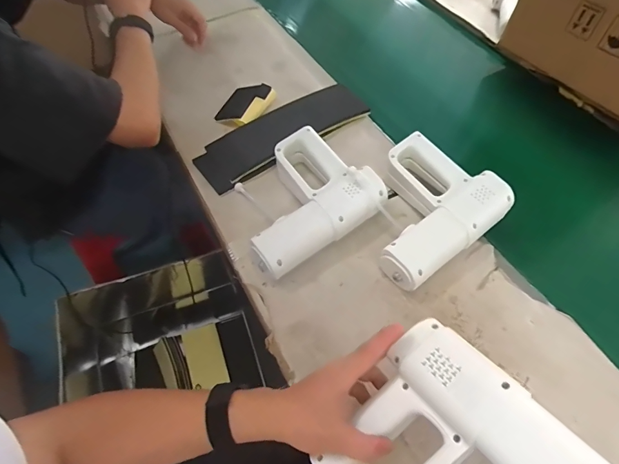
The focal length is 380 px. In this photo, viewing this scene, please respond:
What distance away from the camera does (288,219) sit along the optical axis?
1.756 ft

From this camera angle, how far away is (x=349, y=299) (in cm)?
51.6

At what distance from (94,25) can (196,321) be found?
3.010 ft

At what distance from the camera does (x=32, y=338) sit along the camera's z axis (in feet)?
3.39

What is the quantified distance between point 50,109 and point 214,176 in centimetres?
26.1

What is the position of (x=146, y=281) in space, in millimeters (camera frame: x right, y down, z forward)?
(-414, 127, 968)

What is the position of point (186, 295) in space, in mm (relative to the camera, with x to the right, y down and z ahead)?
(-341, 176, 1057)

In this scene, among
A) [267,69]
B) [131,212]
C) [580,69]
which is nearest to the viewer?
[580,69]

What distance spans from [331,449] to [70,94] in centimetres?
51.7

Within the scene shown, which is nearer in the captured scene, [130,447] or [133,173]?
[130,447]

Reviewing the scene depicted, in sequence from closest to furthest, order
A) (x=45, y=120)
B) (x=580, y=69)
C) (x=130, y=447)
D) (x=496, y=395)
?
1. (x=496, y=395)
2. (x=130, y=447)
3. (x=45, y=120)
4. (x=580, y=69)

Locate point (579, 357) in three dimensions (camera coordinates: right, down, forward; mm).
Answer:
(330, 154, 468)

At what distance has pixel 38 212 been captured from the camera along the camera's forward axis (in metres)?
0.82

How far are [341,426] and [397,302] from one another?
195mm

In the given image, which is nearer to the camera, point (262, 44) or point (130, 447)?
point (130, 447)

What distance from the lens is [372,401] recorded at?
369 millimetres

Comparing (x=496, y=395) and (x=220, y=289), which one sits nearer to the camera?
(x=496, y=395)

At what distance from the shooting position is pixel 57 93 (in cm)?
46.7

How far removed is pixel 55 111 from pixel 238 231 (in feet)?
0.96

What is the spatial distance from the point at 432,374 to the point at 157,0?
0.93 meters

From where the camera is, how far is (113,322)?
1003mm

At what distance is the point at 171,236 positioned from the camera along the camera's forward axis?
1121 mm

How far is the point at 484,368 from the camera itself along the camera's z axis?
332mm
